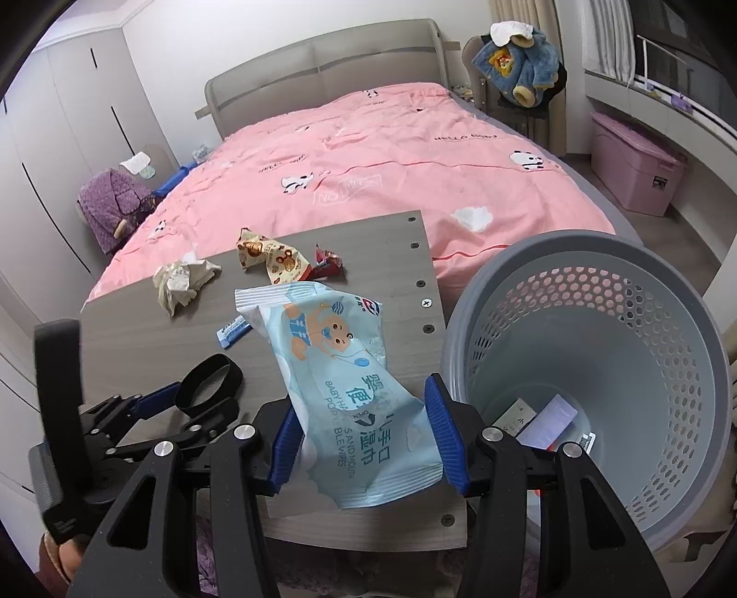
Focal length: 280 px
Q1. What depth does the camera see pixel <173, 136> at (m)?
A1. 1.846

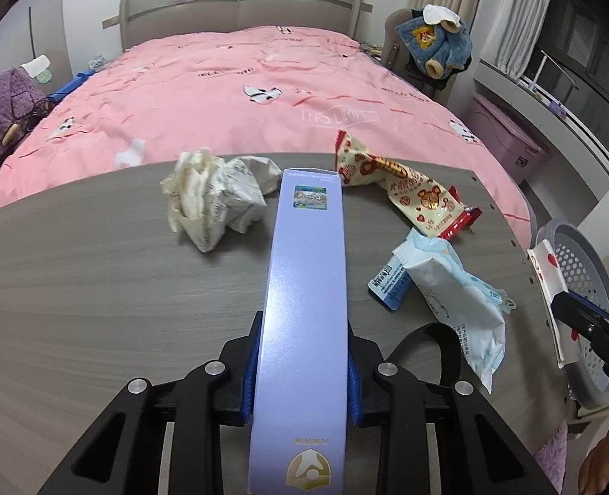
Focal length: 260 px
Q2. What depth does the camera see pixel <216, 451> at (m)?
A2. 0.046

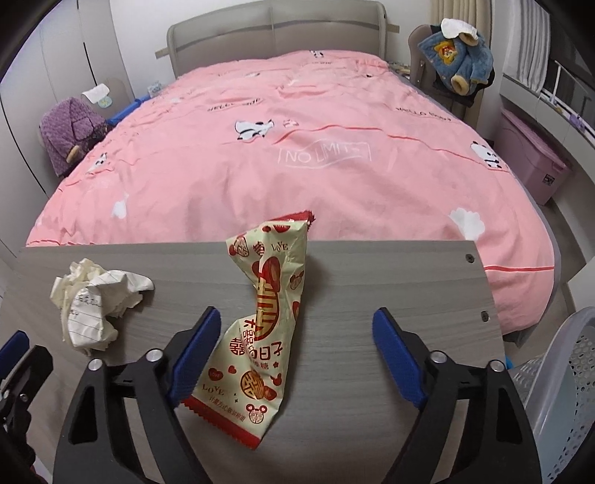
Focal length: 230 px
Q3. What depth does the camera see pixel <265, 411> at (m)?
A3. 0.093

